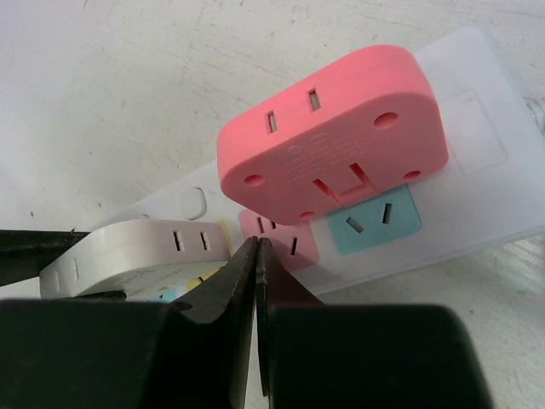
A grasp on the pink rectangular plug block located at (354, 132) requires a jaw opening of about 6.1 centimeters.
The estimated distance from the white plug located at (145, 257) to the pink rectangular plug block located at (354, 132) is 7.4 centimeters.
